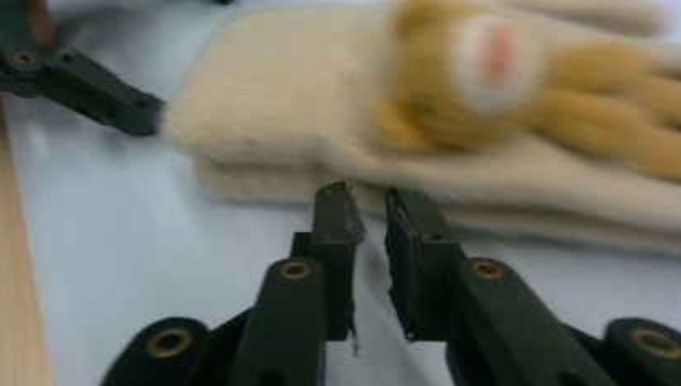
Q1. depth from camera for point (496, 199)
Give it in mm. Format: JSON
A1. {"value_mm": 110}

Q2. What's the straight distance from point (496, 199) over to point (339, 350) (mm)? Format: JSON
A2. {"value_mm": 67}

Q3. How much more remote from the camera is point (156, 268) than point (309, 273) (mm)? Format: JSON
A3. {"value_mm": 63}

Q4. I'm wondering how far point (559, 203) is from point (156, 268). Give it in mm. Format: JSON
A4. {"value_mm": 135}

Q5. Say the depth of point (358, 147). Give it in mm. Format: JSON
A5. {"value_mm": 111}

